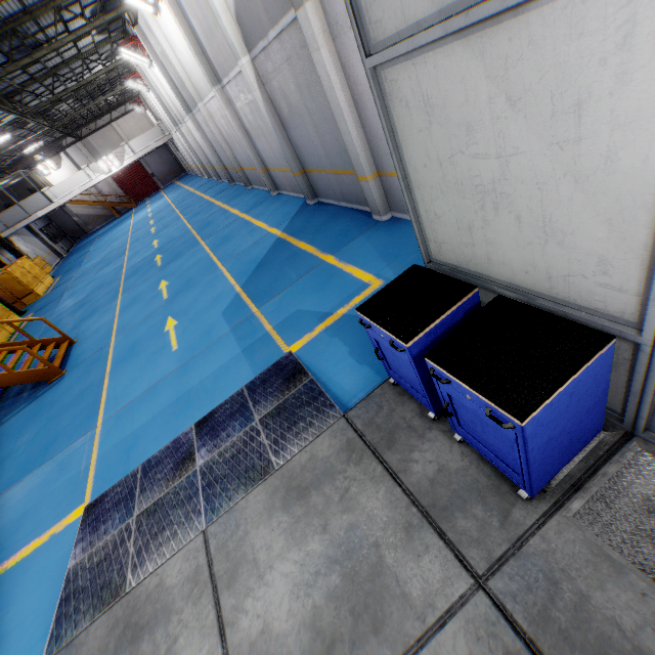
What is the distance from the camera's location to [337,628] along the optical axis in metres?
2.52

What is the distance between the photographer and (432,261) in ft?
11.5

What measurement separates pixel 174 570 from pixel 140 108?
141ft

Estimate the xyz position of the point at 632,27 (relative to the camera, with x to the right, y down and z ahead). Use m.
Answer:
(1.19, -1.17, 1.28)

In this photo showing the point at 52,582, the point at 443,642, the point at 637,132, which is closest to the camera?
the point at 637,132

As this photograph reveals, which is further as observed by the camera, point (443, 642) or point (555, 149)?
point (443, 642)

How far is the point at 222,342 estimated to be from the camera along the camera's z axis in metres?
6.90

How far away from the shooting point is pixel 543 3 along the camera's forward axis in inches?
57.1

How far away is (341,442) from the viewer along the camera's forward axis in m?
3.69

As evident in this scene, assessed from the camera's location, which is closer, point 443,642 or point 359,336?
point 443,642

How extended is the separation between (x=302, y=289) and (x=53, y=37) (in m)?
19.6

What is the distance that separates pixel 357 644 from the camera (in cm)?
241

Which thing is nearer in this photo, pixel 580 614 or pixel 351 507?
pixel 580 614

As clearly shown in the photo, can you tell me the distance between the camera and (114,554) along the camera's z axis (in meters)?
4.03

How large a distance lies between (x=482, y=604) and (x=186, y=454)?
13.3ft

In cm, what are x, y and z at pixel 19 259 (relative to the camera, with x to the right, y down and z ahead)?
(-2202, -487, 2345)

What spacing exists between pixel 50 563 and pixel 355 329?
5459 mm

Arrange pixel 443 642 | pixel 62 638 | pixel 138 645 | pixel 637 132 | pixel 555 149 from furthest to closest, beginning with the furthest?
pixel 62 638
pixel 138 645
pixel 443 642
pixel 555 149
pixel 637 132

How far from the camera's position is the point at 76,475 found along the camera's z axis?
5773 mm

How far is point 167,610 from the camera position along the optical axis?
3.19 metres

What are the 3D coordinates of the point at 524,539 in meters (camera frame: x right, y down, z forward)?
(1.46, 1.57, 2.42)

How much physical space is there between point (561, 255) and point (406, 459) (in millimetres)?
2207

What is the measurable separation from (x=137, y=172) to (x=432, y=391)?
49.0m
